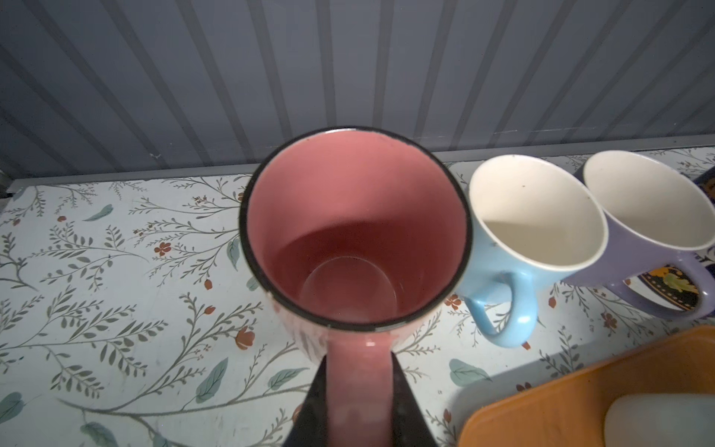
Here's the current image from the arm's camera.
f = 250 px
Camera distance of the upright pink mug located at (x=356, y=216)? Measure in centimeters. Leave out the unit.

15.0

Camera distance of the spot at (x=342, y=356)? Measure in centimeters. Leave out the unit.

7.7

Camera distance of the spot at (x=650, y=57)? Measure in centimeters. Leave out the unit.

28.1

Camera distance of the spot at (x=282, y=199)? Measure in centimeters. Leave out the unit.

11.5

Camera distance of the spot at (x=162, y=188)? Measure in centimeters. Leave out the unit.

29.1

